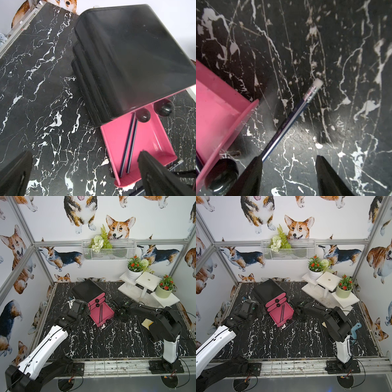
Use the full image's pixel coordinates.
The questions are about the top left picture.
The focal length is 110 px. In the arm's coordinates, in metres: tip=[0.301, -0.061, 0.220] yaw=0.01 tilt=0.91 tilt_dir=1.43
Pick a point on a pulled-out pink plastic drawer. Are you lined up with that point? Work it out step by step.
Pulled-out pink plastic drawer: at (152, 138)
Where the gripper would land if it went straight down: (70, 152)
Offset right in the image ≈ 0.231 m
Offset up in the image ≈ 0.032 m
Image right, in the arm's axes = (cos(yaw), sin(yaw)) = (cos(0.01), sin(0.01)) = (1.000, 0.010)
Image up, in the arm's axes = (-sin(yaw), cos(yaw)) = (-0.010, 1.000)
Move = offset right · image right + offset up · image up = 0.231 · (1.000, 0.010) + 0.032 · (-0.010, 1.000) = (0.231, 0.034) m
New position = tip + move = (0.301, -0.061) + (0.231, 0.034) = (0.532, -0.027) m
Length of the move = √(0.231² + 0.034²) = 0.233 m
Lined up (within 0.02 m)? 0.233 ≥ 0.02, so no
